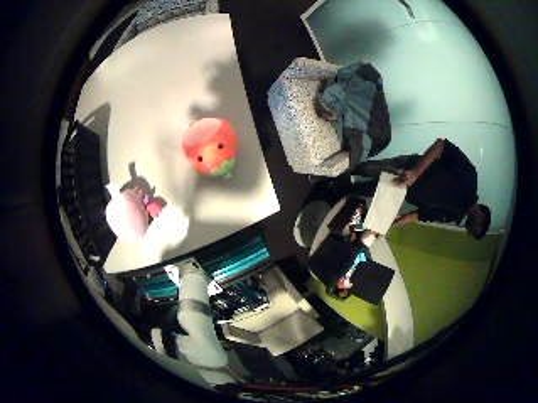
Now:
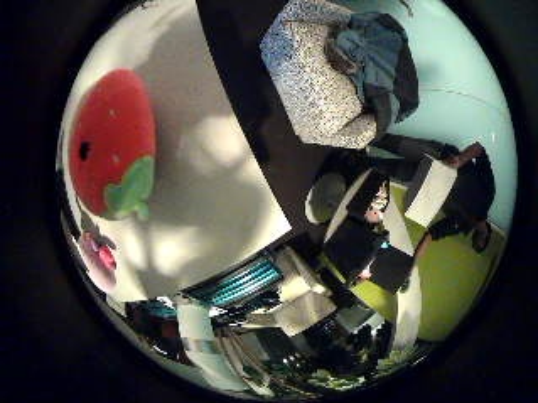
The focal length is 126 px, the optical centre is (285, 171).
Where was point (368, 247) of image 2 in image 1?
[346, 257]
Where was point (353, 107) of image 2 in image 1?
[333, 145]
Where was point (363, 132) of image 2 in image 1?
[340, 164]
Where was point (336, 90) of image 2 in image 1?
[320, 133]
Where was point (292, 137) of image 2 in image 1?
[287, 167]
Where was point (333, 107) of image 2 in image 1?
[317, 145]
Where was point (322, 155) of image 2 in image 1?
[309, 186]
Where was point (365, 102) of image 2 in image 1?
[343, 141]
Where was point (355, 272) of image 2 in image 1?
[335, 279]
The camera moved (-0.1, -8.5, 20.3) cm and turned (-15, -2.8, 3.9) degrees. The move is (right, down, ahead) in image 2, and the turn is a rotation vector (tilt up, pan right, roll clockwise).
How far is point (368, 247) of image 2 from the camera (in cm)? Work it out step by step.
Match in image 1: (346, 257)
Lens distortion: too large to triangulate
Depth ≈ 54.8 cm
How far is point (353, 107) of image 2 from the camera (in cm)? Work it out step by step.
Match in image 1: (333, 145)
Lens distortion: too large to triangulate
Depth ≈ 65.3 cm
